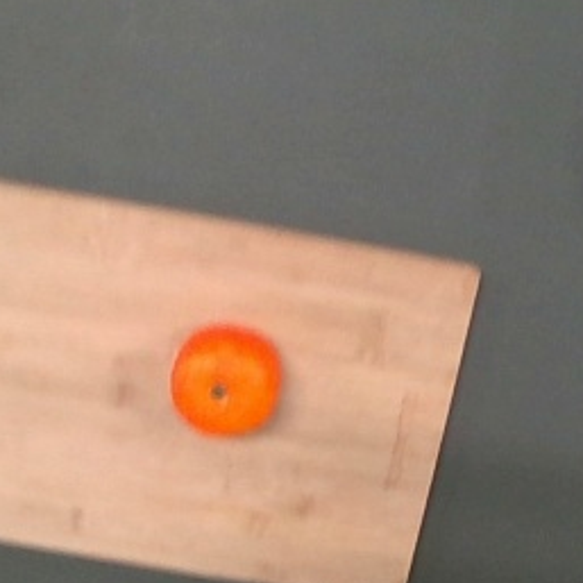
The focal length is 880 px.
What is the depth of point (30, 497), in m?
0.602
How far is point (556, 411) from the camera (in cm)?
59.0
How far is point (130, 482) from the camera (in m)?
0.597
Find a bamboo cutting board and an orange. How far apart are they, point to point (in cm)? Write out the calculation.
Bamboo cutting board: pixel (78, 291), depth ≈ 55.8 cm
Orange: pixel (227, 364), depth ≈ 51.4 cm
Offset in the image plane ≈ 11.0 cm
Depth offset = 55.8 - 51.4 = 4.4 cm
Distance = √(offset in the image plane² + depth offset²) = √(11.0² + 4.4²) = 11.8 cm
